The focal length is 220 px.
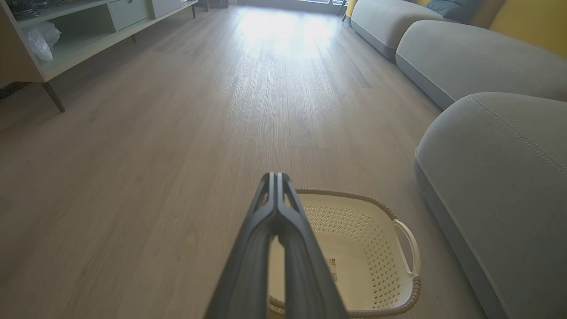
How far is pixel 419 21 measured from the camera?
4.409 ft

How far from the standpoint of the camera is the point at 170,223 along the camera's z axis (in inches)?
22.39

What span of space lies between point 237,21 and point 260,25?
0.858 ft

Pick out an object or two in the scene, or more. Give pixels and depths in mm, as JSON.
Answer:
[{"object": "seat", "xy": [500, 177], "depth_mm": 408}, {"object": "basket", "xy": [355, 221], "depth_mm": 515}]

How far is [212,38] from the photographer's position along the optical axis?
5.690 ft

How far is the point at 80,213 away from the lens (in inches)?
22.34

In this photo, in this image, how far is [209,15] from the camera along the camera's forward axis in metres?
2.318

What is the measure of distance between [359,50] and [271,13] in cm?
141.4

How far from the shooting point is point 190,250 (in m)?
0.516

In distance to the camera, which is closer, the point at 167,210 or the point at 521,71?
the point at 167,210

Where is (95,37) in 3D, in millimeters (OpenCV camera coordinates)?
(-906, -562, 1020)

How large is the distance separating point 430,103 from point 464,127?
86.1 cm

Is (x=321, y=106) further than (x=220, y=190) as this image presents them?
Yes

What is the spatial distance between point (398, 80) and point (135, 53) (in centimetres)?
172.9

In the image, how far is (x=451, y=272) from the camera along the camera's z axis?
1.724ft

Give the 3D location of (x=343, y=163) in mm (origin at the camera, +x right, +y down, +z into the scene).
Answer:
(222, 38, 787)

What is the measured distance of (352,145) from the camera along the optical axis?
2.850ft

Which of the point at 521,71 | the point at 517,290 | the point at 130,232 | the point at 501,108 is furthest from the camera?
the point at 521,71
